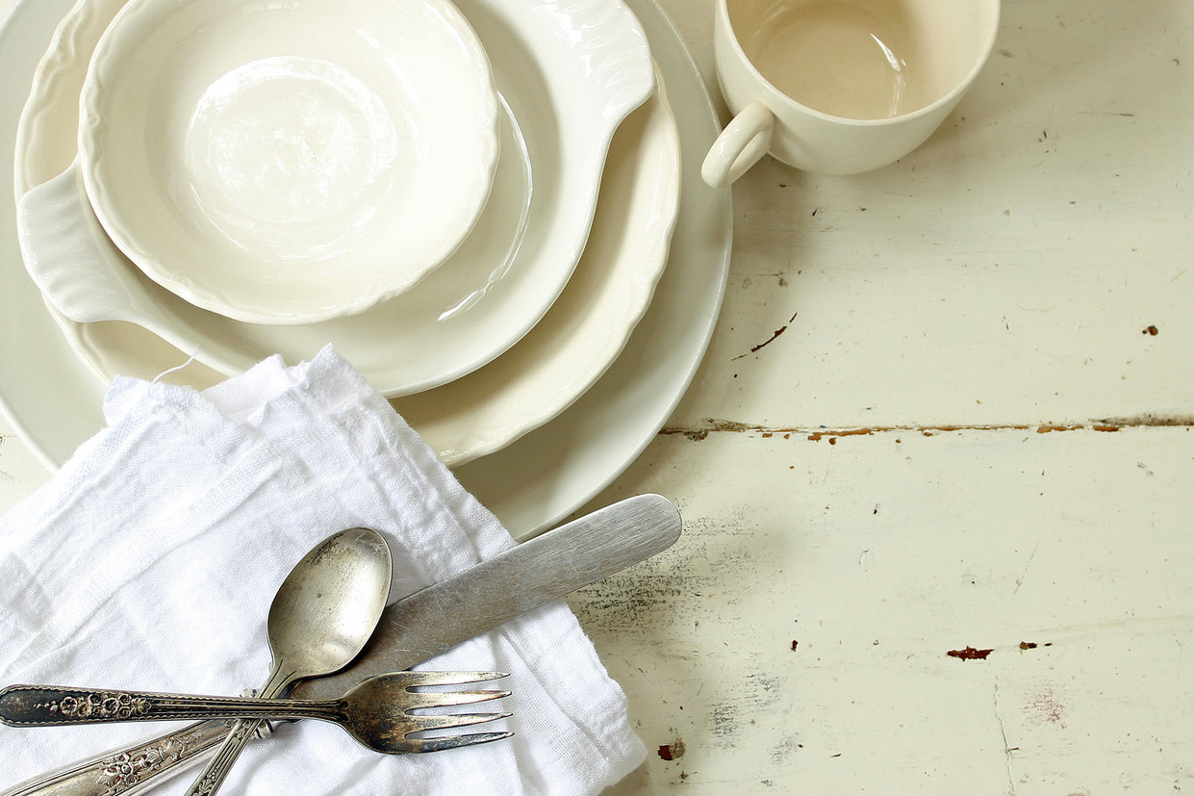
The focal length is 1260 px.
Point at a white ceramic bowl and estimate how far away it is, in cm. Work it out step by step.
Location: (287, 128)
Opposite edges: (78, 136), (495, 119)
Size in the image = sqrt((495 - 78)^2 + (136 - 119)^2) = 417 px
Physical size: about 14.8 cm
Depth = focal length * physical size / size in the image = 1260 * 14.8 / 417 = 44.7 cm
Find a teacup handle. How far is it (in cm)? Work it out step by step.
Location: (739, 146)
Opposite edges: (708, 184), (768, 110)
Size in the image = sqrt((768 - 708)^2 + (184 - 110)^2) = 95 px
Physical size: about 3.3 cm
Depth = focal length * physical size / size in the image = 1260 * 3.3 / 95 = 43.8 cm
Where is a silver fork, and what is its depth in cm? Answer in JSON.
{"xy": [356, 708], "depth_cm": 41.2}
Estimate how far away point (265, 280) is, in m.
0.44
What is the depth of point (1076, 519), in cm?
50.2
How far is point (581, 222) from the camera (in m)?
0.43
